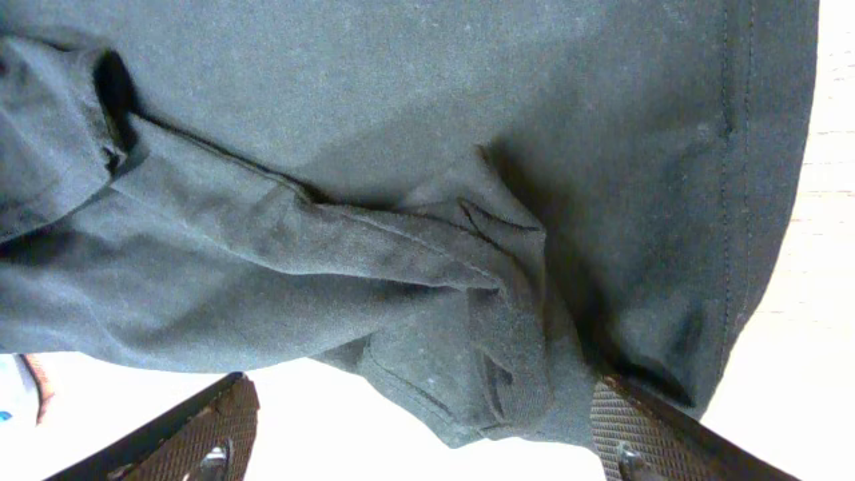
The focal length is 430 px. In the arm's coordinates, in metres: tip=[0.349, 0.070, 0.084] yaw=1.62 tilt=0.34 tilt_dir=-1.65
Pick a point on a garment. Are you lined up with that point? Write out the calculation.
Garment: pixel (449, 195)
Going straight down, the gripper lands at: (489, 267)
Gap right in the image ≈ -0.019 m
Gap up in the image ≈ 0.021 m
Image right, in the arm's axes = (cos(yaw), sin(yaw)) = (cos(1.62), sin(1.62)) = (-0.049, 0.999)
Image up, in the arm's axes = (-sin(yaw), cos(yaw)) = (-0.999, -0.049)
Move = gap right * image right + gap up * image up = -0.019 * (-0.049, 0.999) + 0.021 * (-0.999, -0.049) = (-0.020, -0.020) m
Target = tip + move = (0.349, 0.070) + (-0.020, -0.020) = (0.329, 0.050) m
Distance to move = sqrt((-0.020)^2 + (-0.020)^2) = 0.028 m
Lined up (within 0.02 m)? 0.028 >= 0.02, so no
